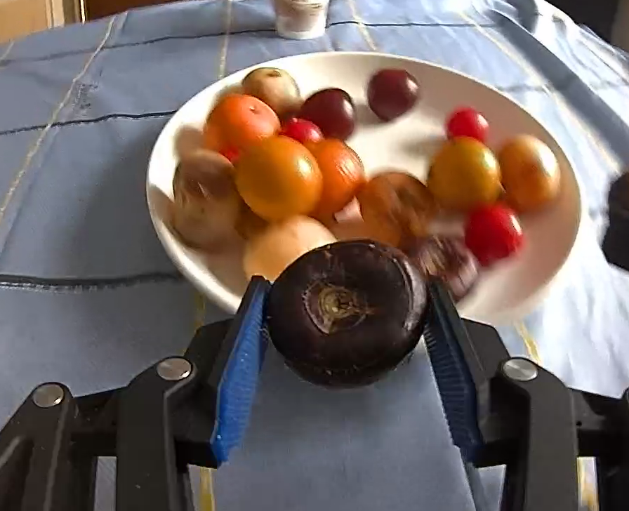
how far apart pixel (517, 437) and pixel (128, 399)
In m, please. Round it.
0.07 meters
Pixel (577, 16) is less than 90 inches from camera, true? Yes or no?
yes
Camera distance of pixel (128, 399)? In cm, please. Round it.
7 centimeters
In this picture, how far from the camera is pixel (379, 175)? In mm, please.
216 millimeters
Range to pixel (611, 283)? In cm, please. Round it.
22 centimeters
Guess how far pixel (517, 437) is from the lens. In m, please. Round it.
0.07 meters
